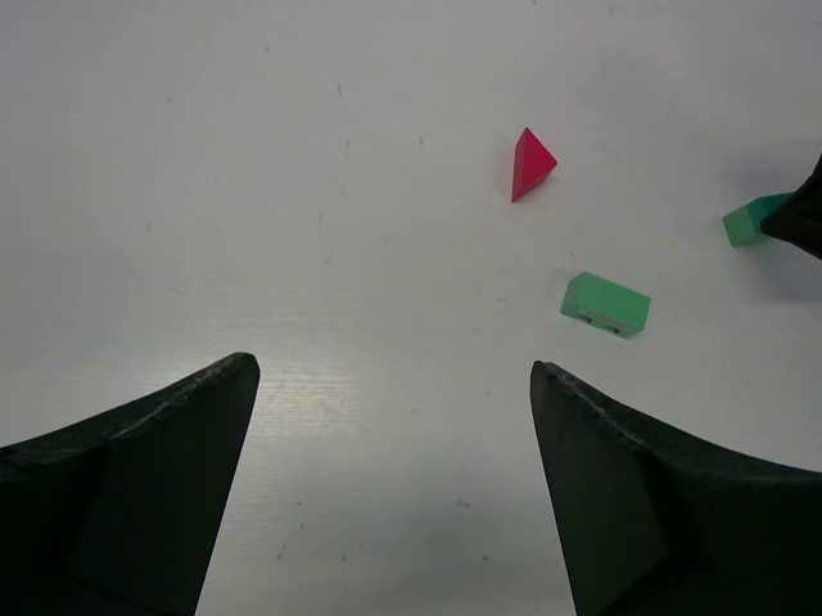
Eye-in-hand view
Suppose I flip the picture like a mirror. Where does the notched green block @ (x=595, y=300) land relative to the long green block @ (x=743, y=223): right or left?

Right

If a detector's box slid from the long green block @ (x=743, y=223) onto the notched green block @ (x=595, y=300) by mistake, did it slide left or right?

Left

